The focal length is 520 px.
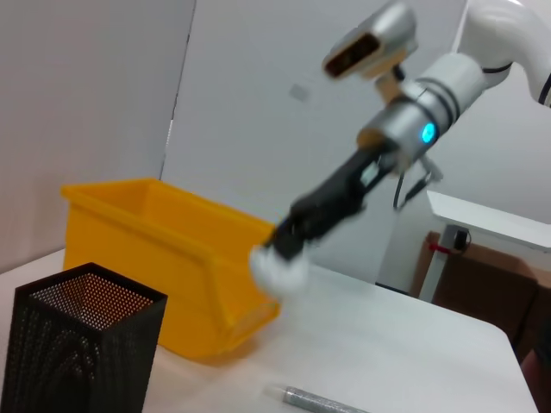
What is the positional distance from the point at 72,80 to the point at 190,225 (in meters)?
0.217

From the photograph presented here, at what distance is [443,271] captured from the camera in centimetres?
246.0

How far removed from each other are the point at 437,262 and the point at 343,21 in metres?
1.618

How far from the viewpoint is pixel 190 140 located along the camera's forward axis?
0.903 m

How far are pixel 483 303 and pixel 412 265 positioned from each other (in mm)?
441

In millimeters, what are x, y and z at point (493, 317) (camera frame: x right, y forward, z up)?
(1014, 2476, -518)

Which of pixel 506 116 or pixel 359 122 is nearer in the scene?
pixel 359 122

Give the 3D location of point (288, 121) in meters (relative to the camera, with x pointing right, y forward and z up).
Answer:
(0.021, 0.861, 0.140)

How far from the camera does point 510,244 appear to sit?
280.0cm

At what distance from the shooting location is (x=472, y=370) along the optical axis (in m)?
0.641

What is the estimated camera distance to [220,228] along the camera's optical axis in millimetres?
614

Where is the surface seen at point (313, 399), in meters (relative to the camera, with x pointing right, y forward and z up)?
(0.034, 0.480, -0.176)

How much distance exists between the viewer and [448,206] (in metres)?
2.136

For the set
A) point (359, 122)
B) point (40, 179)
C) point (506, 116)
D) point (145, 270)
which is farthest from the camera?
point (506, 116)

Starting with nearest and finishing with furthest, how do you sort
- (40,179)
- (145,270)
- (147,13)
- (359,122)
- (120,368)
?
(120,368), (145,270), (40,179), (147,13), (359,122)

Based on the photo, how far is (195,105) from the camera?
0.889 metres

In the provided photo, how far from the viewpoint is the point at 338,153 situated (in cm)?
85.4

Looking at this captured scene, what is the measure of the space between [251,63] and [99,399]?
0.632m

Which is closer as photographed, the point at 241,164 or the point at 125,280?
the point at 125,280

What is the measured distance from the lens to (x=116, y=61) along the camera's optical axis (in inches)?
27.16

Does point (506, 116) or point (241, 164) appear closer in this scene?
point (241, 164)

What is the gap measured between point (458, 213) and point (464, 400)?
1.562m

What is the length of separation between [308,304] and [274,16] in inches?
17.86
